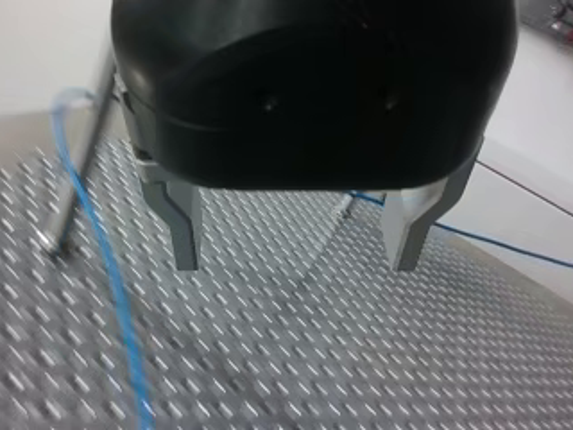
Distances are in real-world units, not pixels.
The direct distance between the spot at pixel <289, 386> and the spot at pixel <557, 246> works out to 96.4 centimetres.
The distance from the spot at pixel <260, 321> to the spot at pixel <201, 328> is 4.8 centimetres.
Looking through the camera, the spot at pixel <557, 246> is about 111.2 centimetres away.
Along the camera's viewing axis, the spot at pixel <201, 328> is 31.6 centimetres out.
